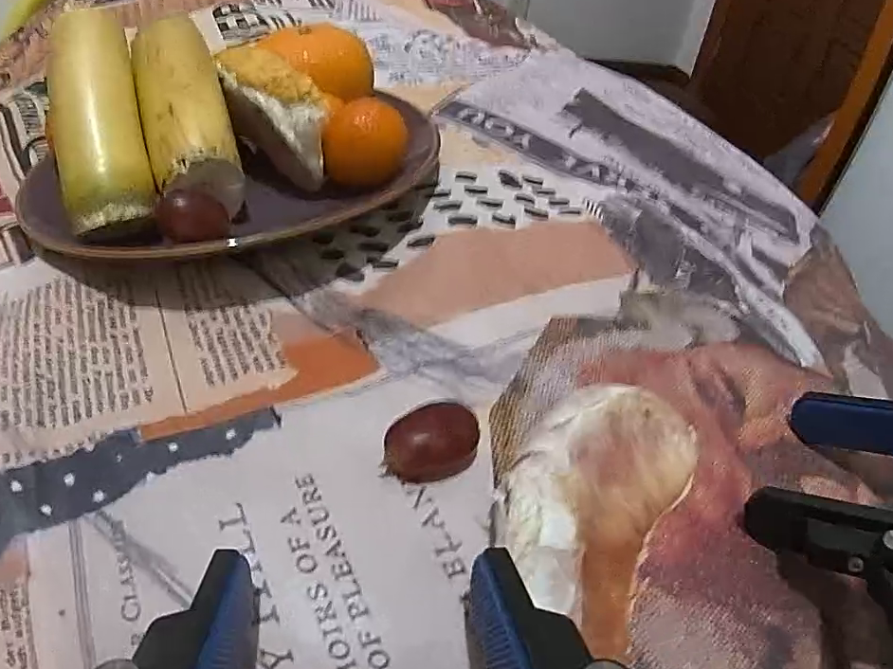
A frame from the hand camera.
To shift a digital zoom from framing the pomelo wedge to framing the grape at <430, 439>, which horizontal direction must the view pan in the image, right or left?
left
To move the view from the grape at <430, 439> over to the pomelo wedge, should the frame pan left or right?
right
